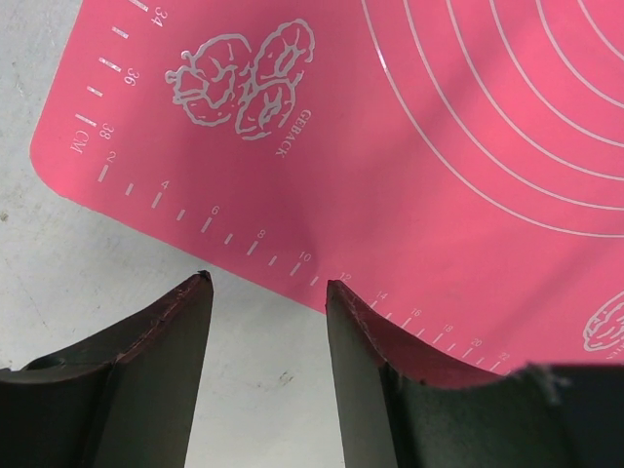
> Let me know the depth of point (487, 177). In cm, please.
16.0 cm.
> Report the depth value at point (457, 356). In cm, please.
20.2 cm.
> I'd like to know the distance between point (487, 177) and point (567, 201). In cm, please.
3.7 cm.
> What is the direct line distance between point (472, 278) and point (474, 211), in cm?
3.2 cm.
